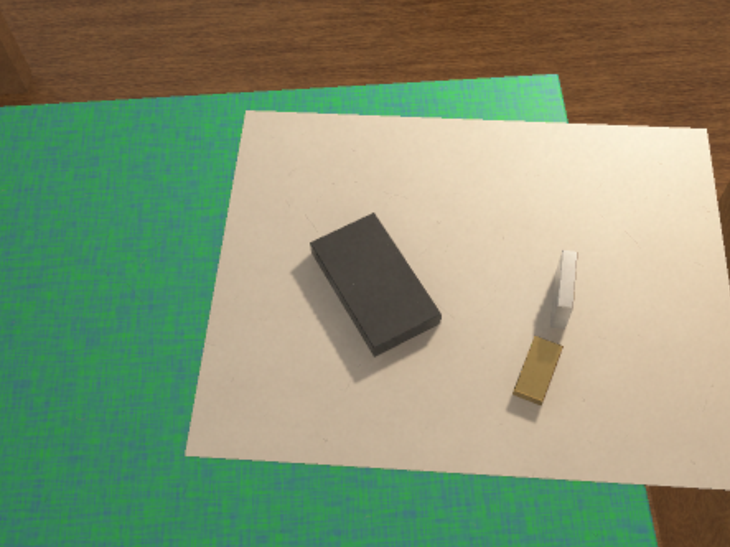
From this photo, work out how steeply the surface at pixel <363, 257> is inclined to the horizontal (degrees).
0

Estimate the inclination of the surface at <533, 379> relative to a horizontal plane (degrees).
0

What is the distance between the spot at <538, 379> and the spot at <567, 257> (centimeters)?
12

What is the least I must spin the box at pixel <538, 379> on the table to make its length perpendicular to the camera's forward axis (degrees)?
66

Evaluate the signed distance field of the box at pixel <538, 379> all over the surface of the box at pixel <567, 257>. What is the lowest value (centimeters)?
2

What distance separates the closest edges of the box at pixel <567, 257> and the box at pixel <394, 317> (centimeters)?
11

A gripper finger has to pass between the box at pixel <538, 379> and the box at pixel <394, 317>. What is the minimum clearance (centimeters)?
9

